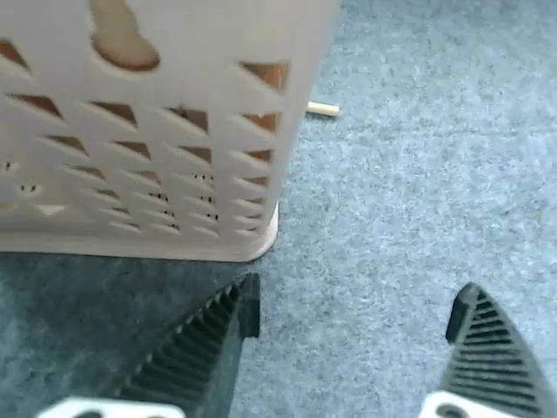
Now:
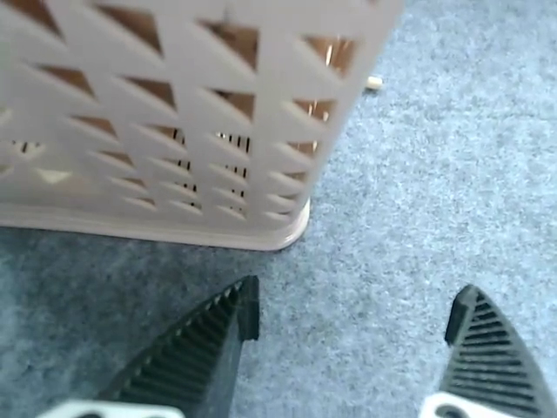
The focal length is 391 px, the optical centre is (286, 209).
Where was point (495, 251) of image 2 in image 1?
[444, 252]
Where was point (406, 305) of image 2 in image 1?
[365, 303]
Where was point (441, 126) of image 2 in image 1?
[393, 145]
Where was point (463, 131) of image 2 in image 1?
[412, 149]
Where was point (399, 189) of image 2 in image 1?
[357, 202]
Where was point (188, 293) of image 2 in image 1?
[172, 302]
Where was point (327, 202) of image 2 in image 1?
[294, 216]
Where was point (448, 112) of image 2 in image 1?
[398, 133]
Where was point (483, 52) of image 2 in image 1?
[428, 78]
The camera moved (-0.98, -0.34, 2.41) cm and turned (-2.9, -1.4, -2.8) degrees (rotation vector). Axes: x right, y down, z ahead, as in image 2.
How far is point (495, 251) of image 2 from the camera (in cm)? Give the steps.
In image 1: (444, 252)
Lens distortion: small
Without the rotation = (444, 252) rotated by (2.9, 1.4, 2.8) degrees = (453, 240)
Shift in x = 453 - 495 = -42 px
Pixels from centre = 453 - 286 = 167 px
Depth = (focal length * move right - pixels from centre * move ahead) / shift = (391 * (-0.98) - 167 * 2.41) / (-42) = (-383.18 - 402.47) / (-42) = -785.65 / (-42) = 18.7 cm
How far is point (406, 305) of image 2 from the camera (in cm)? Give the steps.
In image 1: (365, 303)
Lens distortion: small
Without the rotation = (365, 303) rotated by (2.9, 1.4, 2.8) degrees = (370, 287)
Shift in x = 370 - 406 = -36 px
Pixels from centre = 370 - 286 = 84 px
Depth = (focal length * move right - pixels from centre * move ahead) / shift = (391 * (-0.98) - 84 * 2.41) / (-36) = (-383.18 - 202.44) / (-36) = -585.62 / (-36) = 16.3 cm
